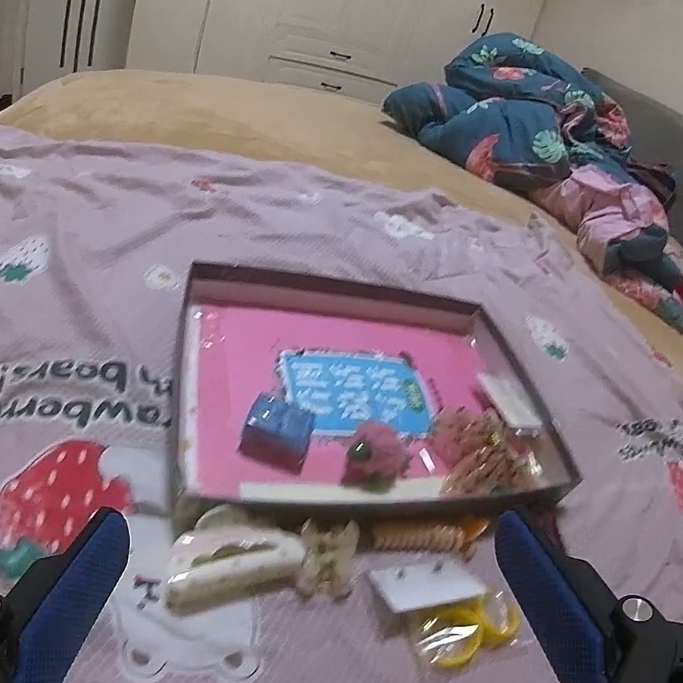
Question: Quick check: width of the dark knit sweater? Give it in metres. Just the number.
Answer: no dark knit sweater visible

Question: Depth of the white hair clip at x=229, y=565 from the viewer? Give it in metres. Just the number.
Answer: 0.217

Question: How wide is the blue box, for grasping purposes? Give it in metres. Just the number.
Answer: 0.044

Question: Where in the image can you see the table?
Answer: table not found

